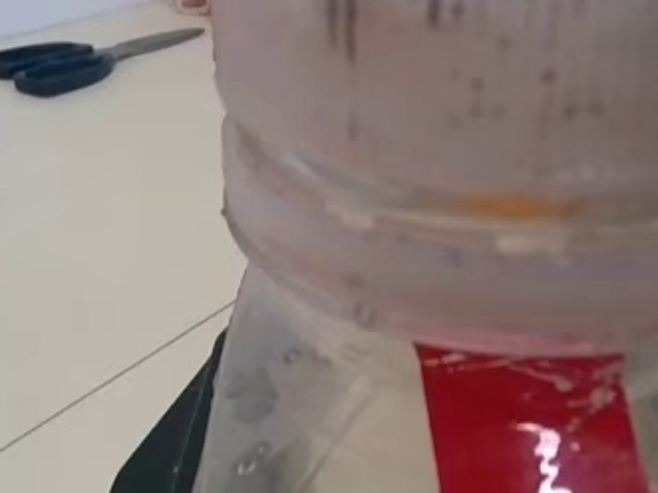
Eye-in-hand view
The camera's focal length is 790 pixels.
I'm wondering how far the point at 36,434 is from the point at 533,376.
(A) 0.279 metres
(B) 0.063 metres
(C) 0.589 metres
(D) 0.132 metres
A
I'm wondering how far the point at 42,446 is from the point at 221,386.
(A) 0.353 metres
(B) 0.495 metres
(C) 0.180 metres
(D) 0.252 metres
D
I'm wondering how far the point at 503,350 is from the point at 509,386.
0.003 metres
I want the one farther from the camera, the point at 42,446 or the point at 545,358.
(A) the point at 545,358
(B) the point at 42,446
B
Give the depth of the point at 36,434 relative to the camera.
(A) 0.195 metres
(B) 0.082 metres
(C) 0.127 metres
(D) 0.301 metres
D
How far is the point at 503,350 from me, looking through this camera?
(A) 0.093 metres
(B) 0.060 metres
B
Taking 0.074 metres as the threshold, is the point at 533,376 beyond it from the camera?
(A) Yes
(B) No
B
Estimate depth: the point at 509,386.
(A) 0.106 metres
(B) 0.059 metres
B
